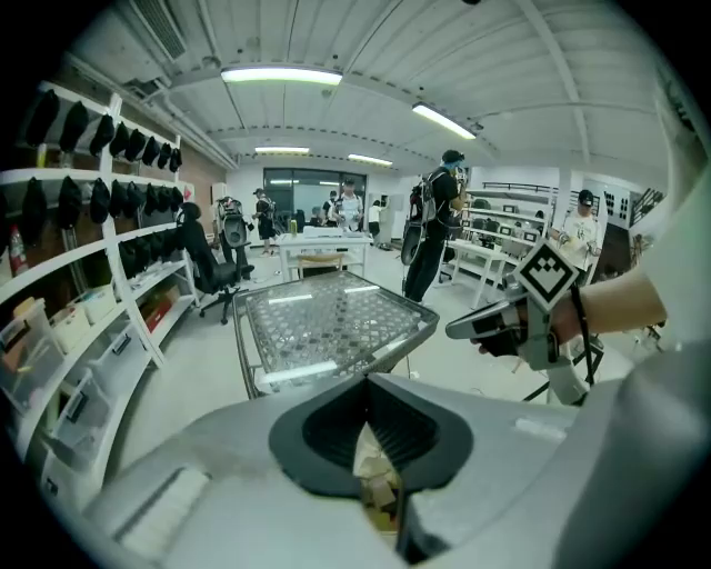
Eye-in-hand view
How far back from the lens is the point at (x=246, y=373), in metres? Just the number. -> 0.313
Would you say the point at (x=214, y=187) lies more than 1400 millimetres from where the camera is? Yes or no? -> Yes.
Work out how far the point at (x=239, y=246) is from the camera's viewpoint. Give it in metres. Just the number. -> 1.349
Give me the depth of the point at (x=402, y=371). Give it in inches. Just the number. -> 43.5
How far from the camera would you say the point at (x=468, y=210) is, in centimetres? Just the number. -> 278.8
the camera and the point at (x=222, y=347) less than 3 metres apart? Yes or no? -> Yes.
